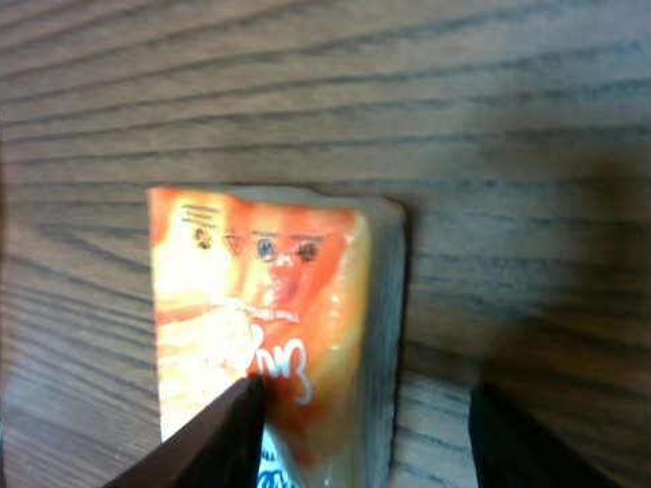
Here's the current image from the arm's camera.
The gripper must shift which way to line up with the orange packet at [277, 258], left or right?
left
